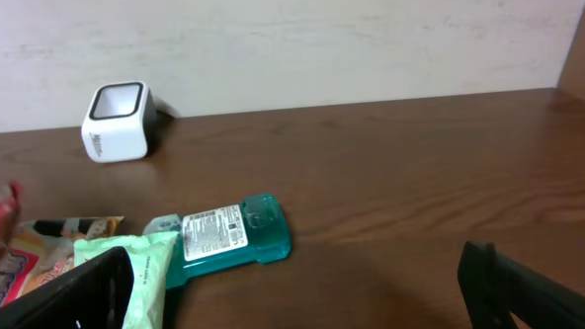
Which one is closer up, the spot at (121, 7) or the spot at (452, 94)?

the spot at (121, 7)

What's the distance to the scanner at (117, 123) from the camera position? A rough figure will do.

440 mm

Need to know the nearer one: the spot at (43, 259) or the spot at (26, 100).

the spot at (43, 259)

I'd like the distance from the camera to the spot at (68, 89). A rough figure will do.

550 mm

